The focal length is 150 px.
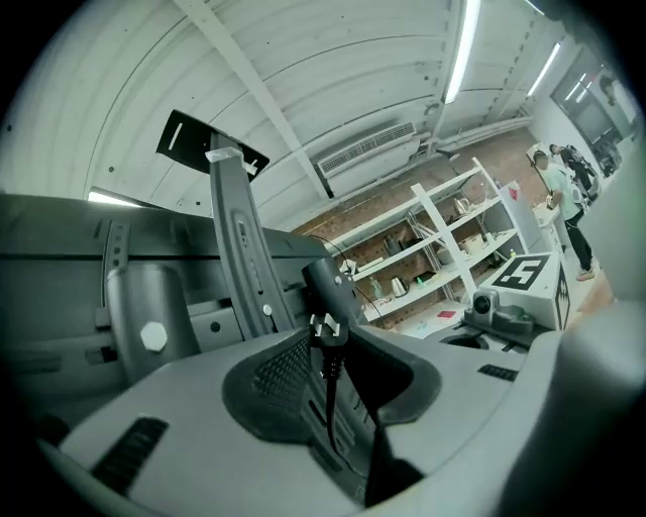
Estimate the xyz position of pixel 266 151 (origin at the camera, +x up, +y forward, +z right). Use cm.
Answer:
(101.6, 128.1, -56.4)

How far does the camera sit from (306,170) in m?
1.54

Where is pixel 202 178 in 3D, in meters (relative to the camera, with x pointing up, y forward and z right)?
(0.757, 1.167, -1.194)

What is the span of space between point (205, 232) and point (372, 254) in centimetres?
200.6

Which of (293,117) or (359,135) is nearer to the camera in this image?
(293,117)

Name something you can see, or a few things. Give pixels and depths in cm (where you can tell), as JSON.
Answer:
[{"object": "screen stand", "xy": [237, 253], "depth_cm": 16.5}, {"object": "cable", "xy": [330, 389]}]

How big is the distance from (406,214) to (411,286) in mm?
946

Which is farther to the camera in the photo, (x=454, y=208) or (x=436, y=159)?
(x=436, y=159)

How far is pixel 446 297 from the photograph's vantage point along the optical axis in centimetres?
171.3

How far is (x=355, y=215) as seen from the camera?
86.14 inches

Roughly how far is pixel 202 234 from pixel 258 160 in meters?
0.24

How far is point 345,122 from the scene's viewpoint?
4.255 ft

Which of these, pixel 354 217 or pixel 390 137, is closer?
pixel 390 137

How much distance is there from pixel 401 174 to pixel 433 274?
5.150 ft

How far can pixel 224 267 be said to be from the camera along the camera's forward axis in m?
0.15

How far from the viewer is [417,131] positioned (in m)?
1.68

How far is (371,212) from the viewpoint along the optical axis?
83.83 inches

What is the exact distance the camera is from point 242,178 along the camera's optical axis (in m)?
0.23
